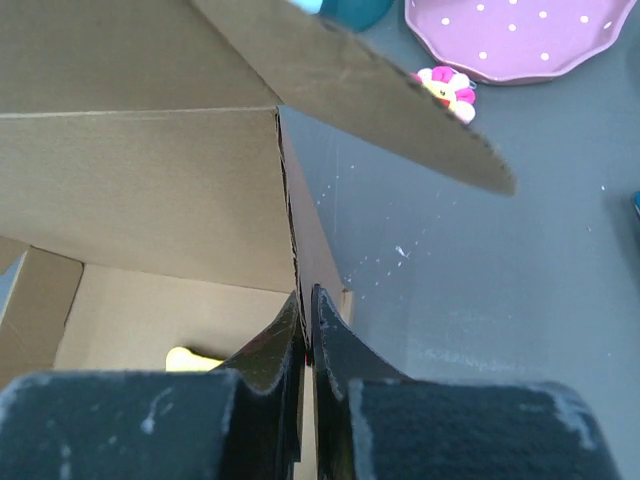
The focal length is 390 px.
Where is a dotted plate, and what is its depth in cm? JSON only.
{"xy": [512, 42], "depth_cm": 34.7}
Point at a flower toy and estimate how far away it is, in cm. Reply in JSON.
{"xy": [450, 85], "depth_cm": 33.4}
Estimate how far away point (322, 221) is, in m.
0.341
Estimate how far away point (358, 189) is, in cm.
34.4
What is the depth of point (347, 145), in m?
0.356
